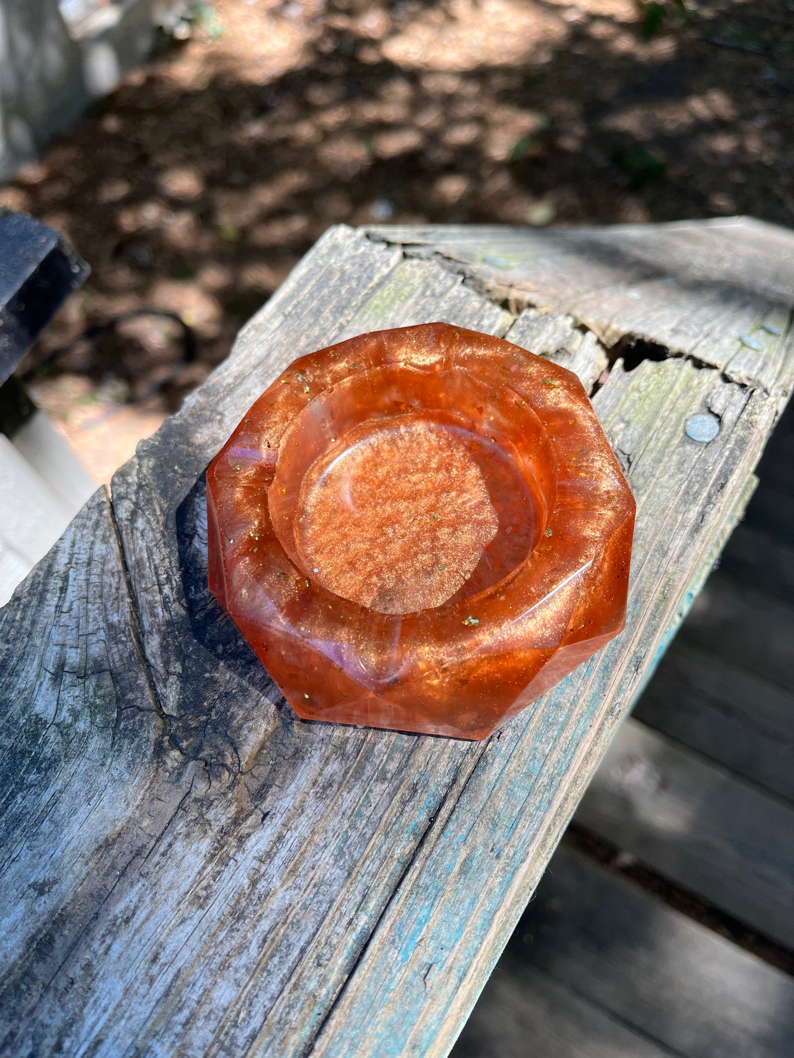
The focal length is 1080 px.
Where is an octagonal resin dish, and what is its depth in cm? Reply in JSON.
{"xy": [419, 530], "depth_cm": 26.0}
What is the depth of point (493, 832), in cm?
25.0
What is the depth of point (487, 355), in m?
0.272
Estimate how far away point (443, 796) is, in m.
0.253
